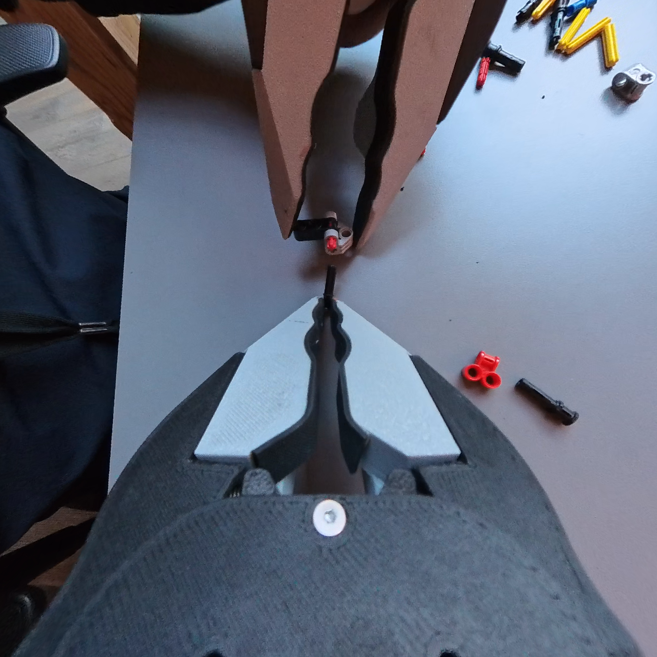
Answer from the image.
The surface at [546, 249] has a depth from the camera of 13.6 cm.
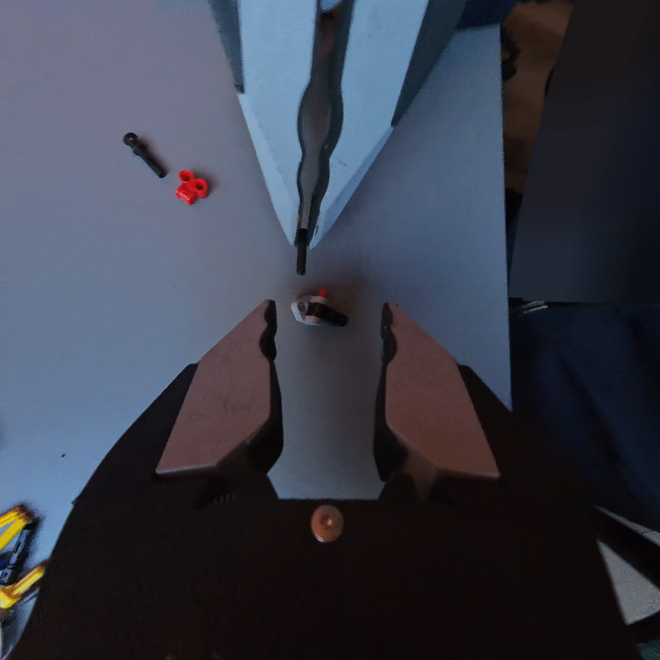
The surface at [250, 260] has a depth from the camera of 16.5 cm.
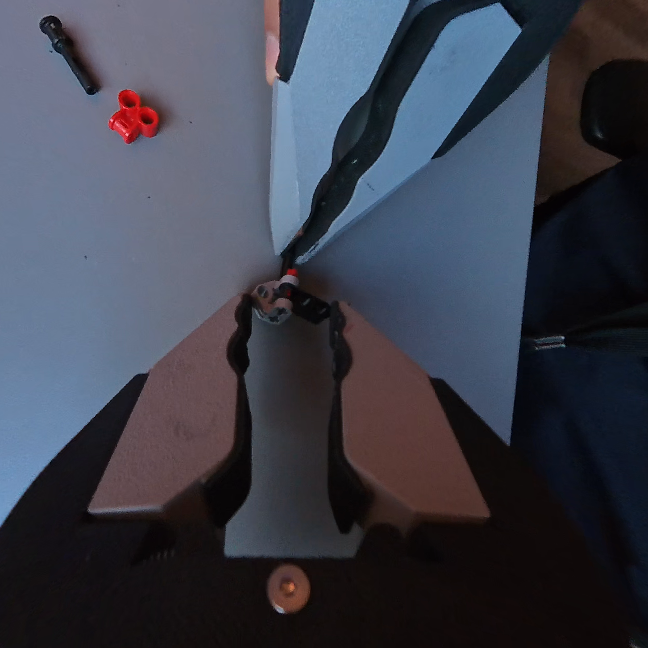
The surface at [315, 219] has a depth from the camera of 14.9 cm.
